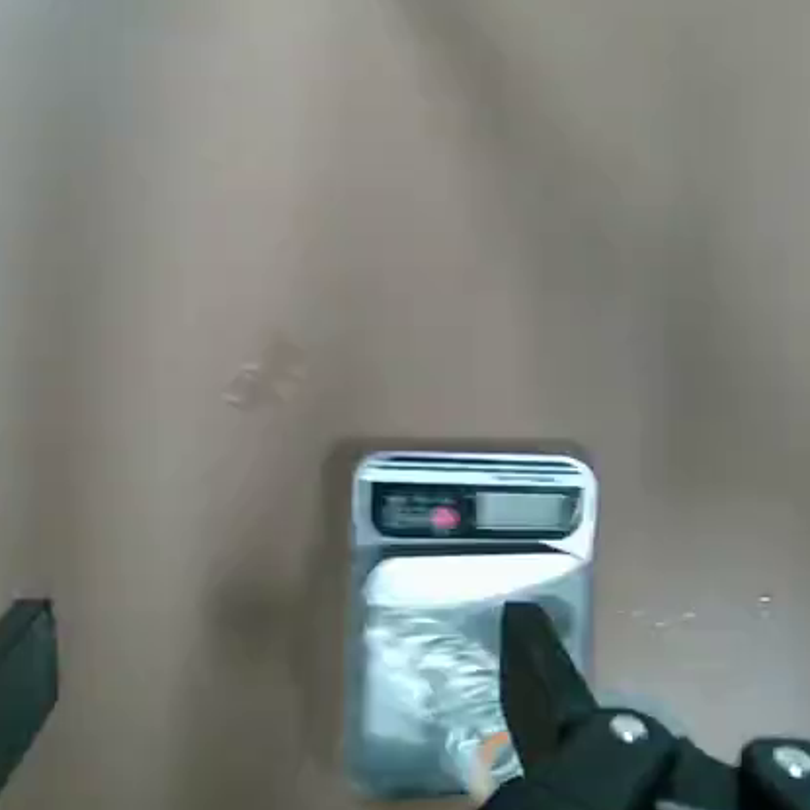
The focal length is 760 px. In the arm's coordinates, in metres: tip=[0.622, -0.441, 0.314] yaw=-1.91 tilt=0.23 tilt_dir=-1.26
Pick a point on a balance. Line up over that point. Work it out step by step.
Balance: pixel (473, 551)
Where the gripper would land: (225, 462)
Offset right in the picture ≈ 0.148 m
Offset up in the picture ≈ -0.057 m
Picture right, in the arm's axes = (cos(yaw), sin(yaw)) = (cos(-1.91), sin(-1.91)) = (-0.333, -0.943)
Picture up, in the arm's axes = (-sin(yaw), cos(yaw)) = (0.943, -0.333)
Move = offset right × picture right + offset up × picture up = 0.148 × (-0.333, -0.943) + (-0.057) × (0.943, -0.333) = (-0.103, -0.121) m
Goal = tip + move = (0.622, -0.441) + (-0.103, -0.121) = (0.519, -0.562) m
Length of the move = √((-0.103)² + (-0.121)²) = 0.159 m
Lined up before moving (within 0.02 m)? 0.159 ≥ 0.02, so no
